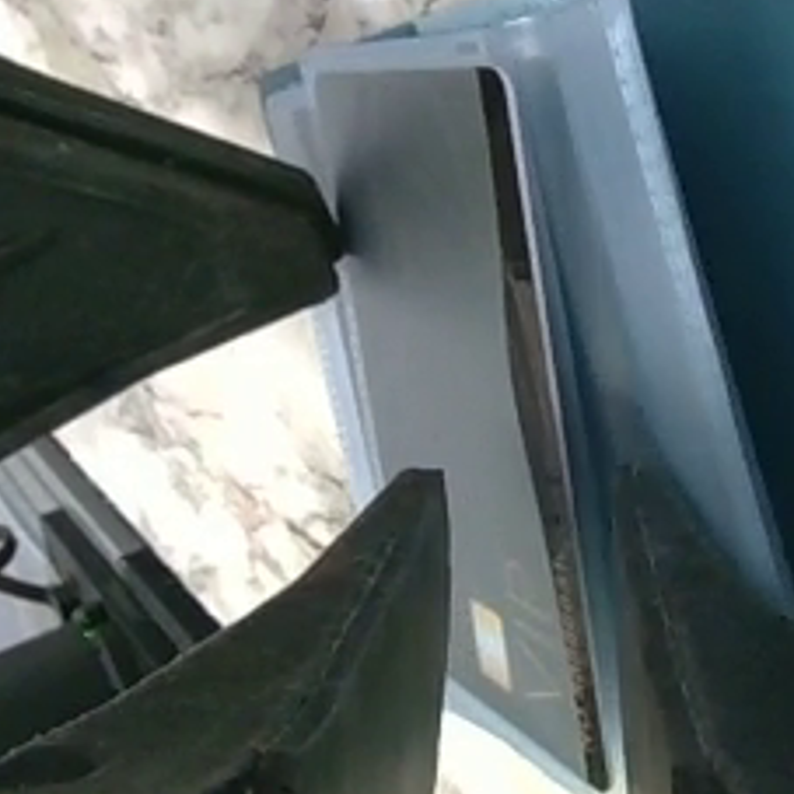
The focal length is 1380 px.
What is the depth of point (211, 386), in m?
0.319
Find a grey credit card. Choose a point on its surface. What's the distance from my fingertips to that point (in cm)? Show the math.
Where the fingertips would meet: pixel (526, 497), depth: about 14.9 cm
Grey credit card: pixel (445, 306), depth: about 16.4 cm
Ahead = object depth - fingertip depth = 16.4 - 14.9 = 1.5 cm
Right of the fingertips: about -1.0 cm
Down from the fingertips: about -2.1 cm
Total distance = sqrt(ahead^2 + right^2 + down^2) = sqrt(1.5^2 + (-1.0)^2 + (-2.1)^2) = 2.8 cm
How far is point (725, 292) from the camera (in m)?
0.130
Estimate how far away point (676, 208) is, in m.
0.122
